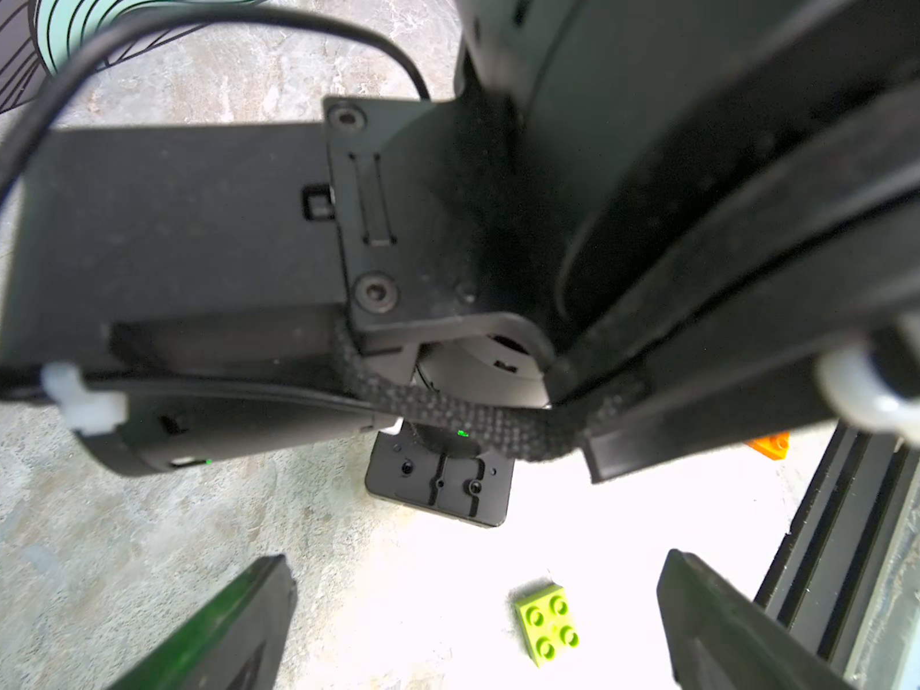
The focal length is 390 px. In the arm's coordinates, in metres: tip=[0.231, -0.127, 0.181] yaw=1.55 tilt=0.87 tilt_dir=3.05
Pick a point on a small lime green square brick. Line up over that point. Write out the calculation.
Small lime green square brick: at (547, 624)
Going straight down, the gripper lands at: (452, 542)
Error right in the picture ≈ 0.061 m
Error up in the picture ≈ -0.044 m
Picture right, in the arm's axes = (cos(yaw), sin(yaw)) = (cos(1.55), sin(1.55)) = (0.021, 1.000)
Picture up, in the arm's axes = (-sin(yaw), cos(yaw)) = (-1.000, 0.021)
Move = error right · picture right + error up · picture up = 0.061 · (0.021, 1.000) + (-0.044) · (-1.000, 0.021) = (0.045, 0.060) m
Goal = tip + move = (0.231, -0.127) + (0.045, 0.060) = (0.276, -0.067) m
Length of the move = √(0.045² + 0.060²) = 0.075 m
Lined up before moving (within 0.02 m)? 0.075 ≥ 0.02, so no
